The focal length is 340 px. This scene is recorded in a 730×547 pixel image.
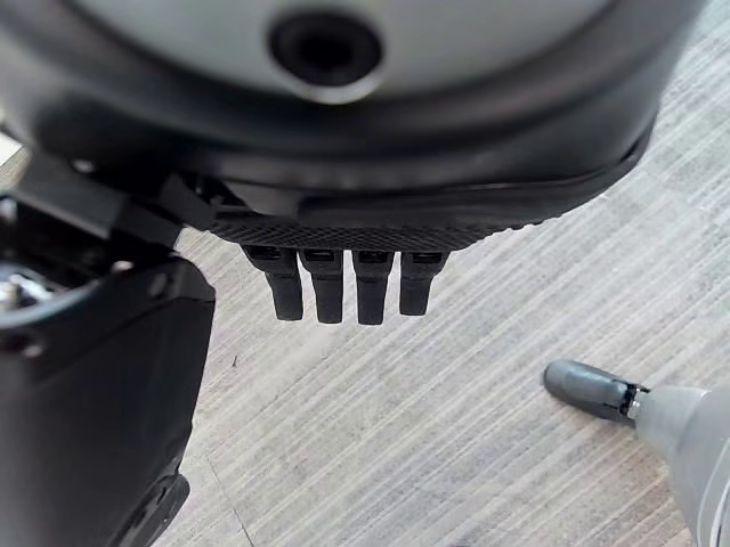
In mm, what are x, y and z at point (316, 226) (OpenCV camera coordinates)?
(-10, -13, 75)

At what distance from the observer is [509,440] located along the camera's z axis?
0.568 metres

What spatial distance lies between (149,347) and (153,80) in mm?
44

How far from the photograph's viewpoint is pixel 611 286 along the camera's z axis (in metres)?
0.579

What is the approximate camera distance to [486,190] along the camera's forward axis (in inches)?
2.55

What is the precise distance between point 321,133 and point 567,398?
0.635m

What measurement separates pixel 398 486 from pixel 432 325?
282mm

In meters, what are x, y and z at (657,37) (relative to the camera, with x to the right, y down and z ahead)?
(0.038, -0.032, 0.043)

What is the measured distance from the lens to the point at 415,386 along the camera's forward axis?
61.4cm

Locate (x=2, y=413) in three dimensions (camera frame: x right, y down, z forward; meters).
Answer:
(-0.046, 0.016, 0.043)

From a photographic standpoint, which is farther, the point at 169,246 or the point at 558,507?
the point at 558,507

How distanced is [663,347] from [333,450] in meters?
0.576

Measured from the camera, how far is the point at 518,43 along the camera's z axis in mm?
44

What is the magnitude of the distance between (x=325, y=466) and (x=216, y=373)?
0.973 feet

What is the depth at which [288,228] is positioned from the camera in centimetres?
8.3

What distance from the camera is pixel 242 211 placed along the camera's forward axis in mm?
79

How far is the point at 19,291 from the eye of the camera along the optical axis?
48mm

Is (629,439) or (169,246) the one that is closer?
(169,246)

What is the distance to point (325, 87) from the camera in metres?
0.047

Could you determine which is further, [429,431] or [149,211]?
[429,431]

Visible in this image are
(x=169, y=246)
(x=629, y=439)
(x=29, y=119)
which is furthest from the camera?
(x=629, y=439)

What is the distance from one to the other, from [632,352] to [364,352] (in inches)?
17.40

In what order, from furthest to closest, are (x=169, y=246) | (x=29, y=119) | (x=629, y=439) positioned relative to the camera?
1. (x=629, y=439)
2. (x=169, y=246)
3. (x=29, y=119)
